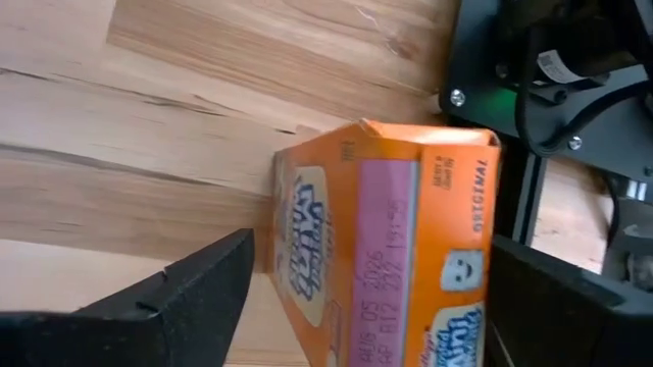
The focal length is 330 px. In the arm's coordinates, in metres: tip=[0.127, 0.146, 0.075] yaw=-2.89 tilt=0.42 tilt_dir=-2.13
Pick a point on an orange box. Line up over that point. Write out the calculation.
Orange box: pixel (382, 236)
Where the gripper would land: (365, 239)
Error right in the picture: about -0.009 m (as if seen from straight overhead; perspective puts the point's pixel right of the landing spot)
Error up in the picture: about 0.009 m
Picture right, in the arm's axes = (cos(yaw), sin(yaw)) = (cos(-2.89), sin(-2.89)) = (-0.969, -0.249)
Picture up, in the arm's axes = (-sin(yaw), cos(yaw)) = (0.249, -0.969)
Move = error right * picture right + error up * picture up = -0.009 * (-0.969, -0.249) + 0.009 * (0.249, -0.969) = (0.011, -0.006) m
New position = tip + move = (0.127, 0.146) + (0.011, -0.006) = (0.138, 0.140) m
Distance to move = sqrt(0.011^2 + (-0.006)^2) = 0.013 m
Lined up before the move (within 0.02 m)? 0.013 < 0.02, so yes
